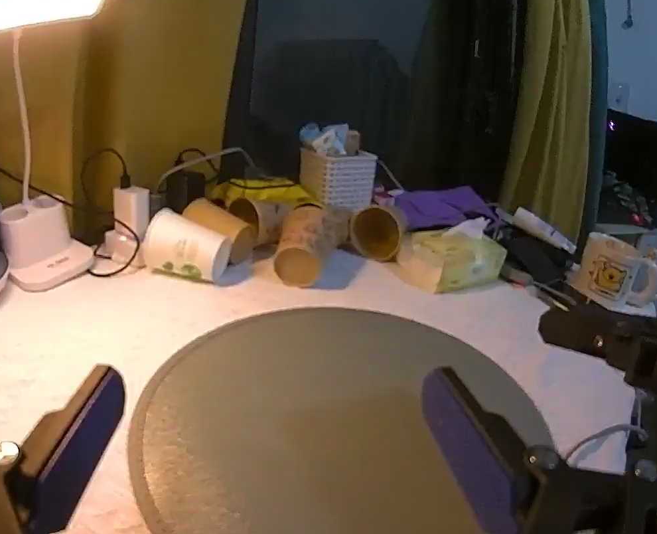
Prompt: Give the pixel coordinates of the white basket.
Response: x=338, y=176

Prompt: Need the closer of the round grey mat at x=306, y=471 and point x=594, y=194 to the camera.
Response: the round grey mat at x=306, y=471

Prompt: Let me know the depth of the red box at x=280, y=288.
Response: I can't tell, because I don't see any red box.

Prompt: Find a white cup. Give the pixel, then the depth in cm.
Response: x=185, y=250, 41.4 cm

